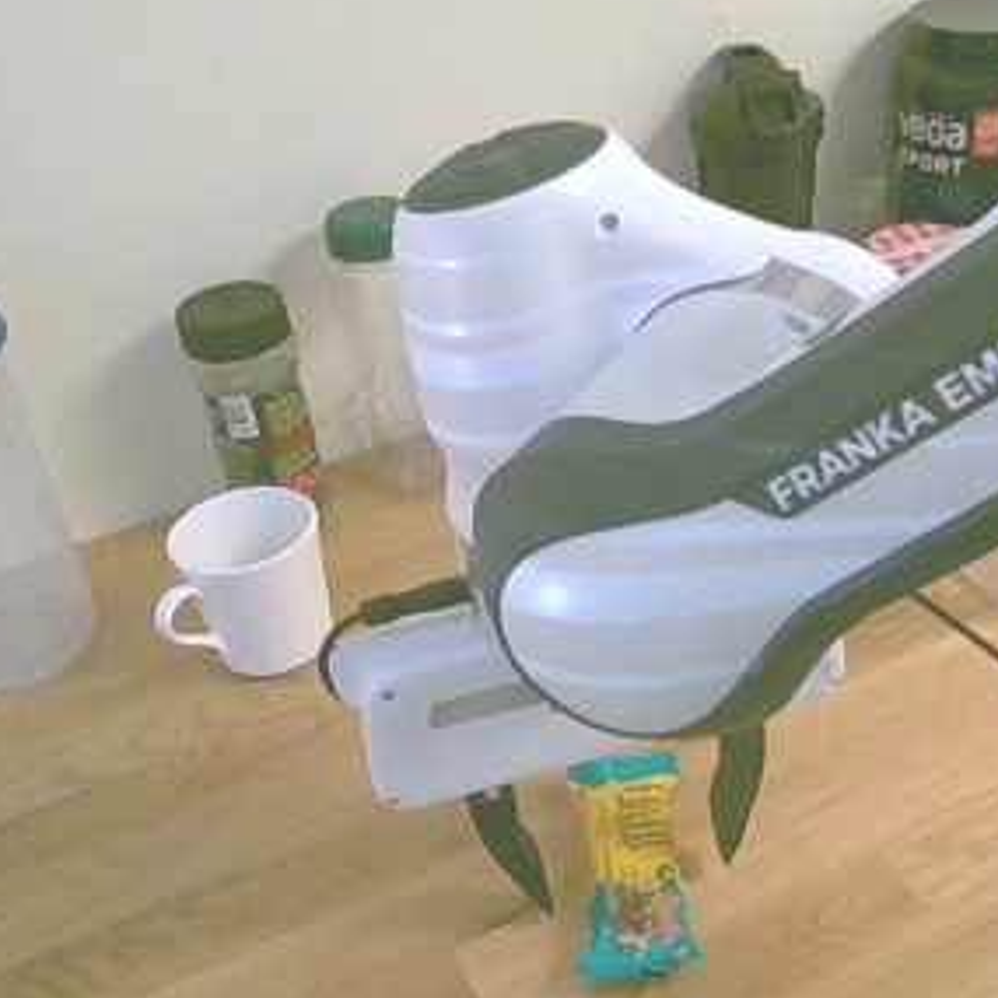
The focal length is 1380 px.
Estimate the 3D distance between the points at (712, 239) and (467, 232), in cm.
7.4
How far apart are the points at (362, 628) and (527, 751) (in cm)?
8.7
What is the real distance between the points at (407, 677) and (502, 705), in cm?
4.2
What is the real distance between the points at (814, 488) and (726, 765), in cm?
30.6
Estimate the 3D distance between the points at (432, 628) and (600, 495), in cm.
20.7
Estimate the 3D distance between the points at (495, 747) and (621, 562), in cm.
23.2
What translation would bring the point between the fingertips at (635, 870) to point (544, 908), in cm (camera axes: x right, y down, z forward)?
-4.1, 1.4, -1.7
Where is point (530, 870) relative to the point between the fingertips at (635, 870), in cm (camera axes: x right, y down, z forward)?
-4.6, -0.8, -3.4
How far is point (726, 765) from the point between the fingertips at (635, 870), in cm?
8.1
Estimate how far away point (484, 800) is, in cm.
57.6
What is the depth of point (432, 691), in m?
0.527
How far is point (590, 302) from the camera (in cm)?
42.3
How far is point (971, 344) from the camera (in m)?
0.283
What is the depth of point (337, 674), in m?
0.530
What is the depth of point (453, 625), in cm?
52.9
